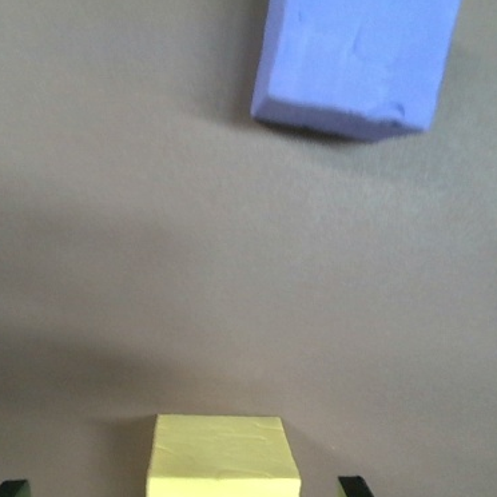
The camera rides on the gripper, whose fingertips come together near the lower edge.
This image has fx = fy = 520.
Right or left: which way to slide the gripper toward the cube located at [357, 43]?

right

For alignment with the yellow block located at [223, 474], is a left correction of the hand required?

no

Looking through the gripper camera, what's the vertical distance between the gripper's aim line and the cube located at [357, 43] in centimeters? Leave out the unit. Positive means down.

-14.6

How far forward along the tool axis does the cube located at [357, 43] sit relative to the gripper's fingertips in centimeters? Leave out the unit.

3.3

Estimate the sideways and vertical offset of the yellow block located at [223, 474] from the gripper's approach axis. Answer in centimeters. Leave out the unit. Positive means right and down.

1.3, 2.0

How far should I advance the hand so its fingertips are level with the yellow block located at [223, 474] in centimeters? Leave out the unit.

4.9

